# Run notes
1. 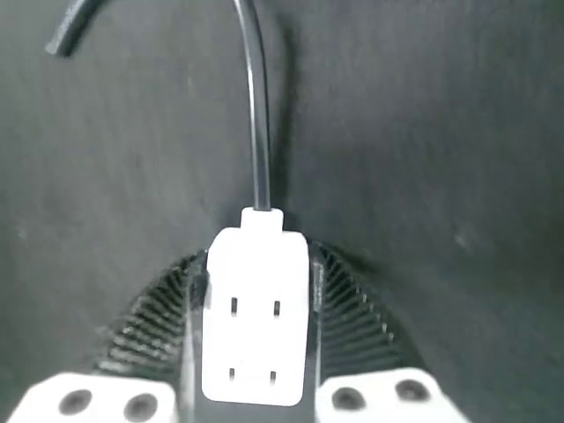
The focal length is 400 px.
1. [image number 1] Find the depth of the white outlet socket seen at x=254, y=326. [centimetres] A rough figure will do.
12
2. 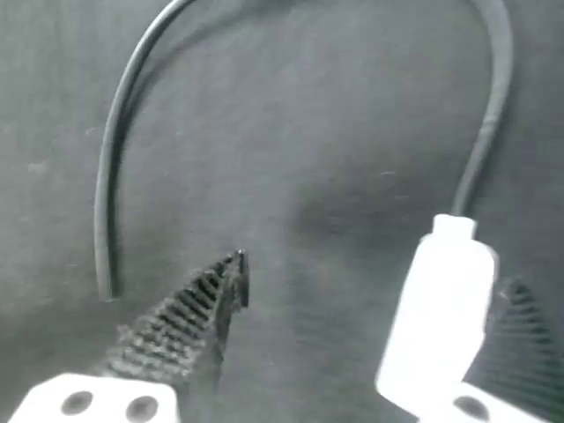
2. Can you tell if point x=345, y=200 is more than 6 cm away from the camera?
yes
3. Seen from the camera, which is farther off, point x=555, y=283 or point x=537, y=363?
point x=555, y=283
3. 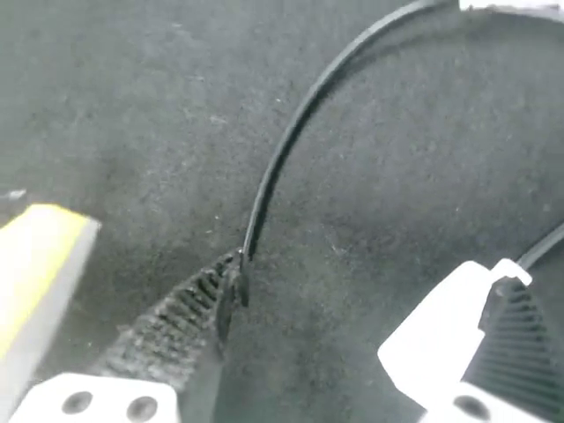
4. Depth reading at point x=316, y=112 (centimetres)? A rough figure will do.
16
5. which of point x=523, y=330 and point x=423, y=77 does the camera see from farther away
point x=423, y=77
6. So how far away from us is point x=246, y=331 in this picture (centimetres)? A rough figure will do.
17
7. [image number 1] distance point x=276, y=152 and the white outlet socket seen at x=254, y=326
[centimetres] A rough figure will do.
5
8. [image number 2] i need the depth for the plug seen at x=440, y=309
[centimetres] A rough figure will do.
12
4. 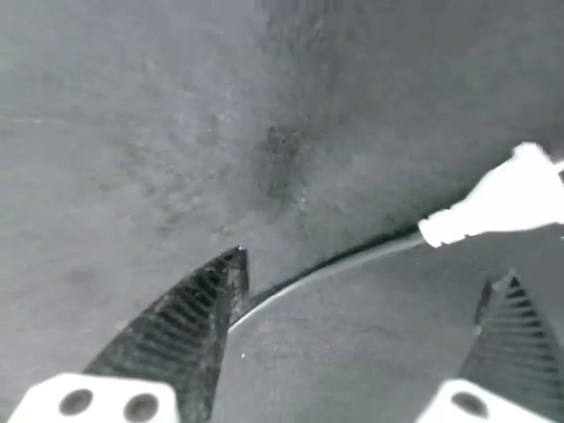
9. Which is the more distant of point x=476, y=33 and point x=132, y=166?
point x=132, y=166
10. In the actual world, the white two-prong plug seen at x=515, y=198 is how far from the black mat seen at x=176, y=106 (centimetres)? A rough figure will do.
10
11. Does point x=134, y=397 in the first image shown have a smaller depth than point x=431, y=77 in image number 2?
yes
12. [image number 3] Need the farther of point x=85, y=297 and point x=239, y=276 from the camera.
point x=85, y=297
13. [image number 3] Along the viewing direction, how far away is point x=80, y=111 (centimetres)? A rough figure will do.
18
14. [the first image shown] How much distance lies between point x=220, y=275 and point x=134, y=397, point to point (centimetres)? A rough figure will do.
4
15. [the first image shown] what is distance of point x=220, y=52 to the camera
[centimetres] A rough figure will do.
11
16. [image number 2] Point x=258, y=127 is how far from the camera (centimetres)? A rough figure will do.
13
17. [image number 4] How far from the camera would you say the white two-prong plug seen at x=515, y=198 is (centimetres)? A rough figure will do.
12
